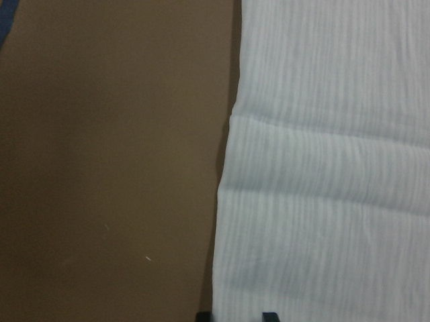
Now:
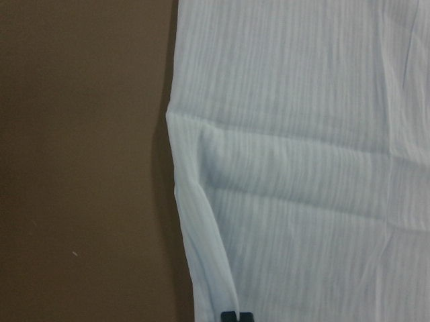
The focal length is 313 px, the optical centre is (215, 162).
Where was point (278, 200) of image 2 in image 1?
[352, 203]
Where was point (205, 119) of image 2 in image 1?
[273, 120]
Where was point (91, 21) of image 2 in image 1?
[153, 21]
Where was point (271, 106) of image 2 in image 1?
[341, 104]
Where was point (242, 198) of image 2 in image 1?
[315, 202]
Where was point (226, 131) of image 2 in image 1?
[294, 131]
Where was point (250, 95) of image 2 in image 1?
[319, 93]
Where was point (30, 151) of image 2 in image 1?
[100, 155]
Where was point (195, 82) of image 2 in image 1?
[261, 81]
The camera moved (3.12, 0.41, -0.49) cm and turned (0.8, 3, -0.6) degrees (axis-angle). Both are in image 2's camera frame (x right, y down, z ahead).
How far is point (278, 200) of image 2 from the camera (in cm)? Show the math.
Match in image 1: (352, 203)
Lens distortion: small
Without the rotation = (352, 203) rotated by (-0.8, -3, 0.6) degrees = (333, 208)
Parallax in x = 333 - 278 = 55 px
Pixels from centre = 333 - 215 = 118 px
Depth = (focal length · move right - pixels from centre · move ahead) / parallax = (313 · 3.12 - 118 · (-0.49)) / 55 = (976.56 - (-57.82)) / 55 = 1034.38 / 55 = 18.8 cm
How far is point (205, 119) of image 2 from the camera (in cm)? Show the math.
Match in image 1: (273, 120)
Lens distortion: small
Without the rotation = (273, 120) rotated by (-0.8, -3, 0.6) degrees = (257, 125)
Parallax in x = 257 - 205 = 52 px
Pixels from centre = 257 - 215 = 42 px
Depth = (focal length · move right - pixels from centre · move ahead) / parallax = (313 · 3.12 - 42 · (-0.49)) / 52 = (976.56 - (-20.58)) / 52 = 997.14 / 52 = 19.2 cm
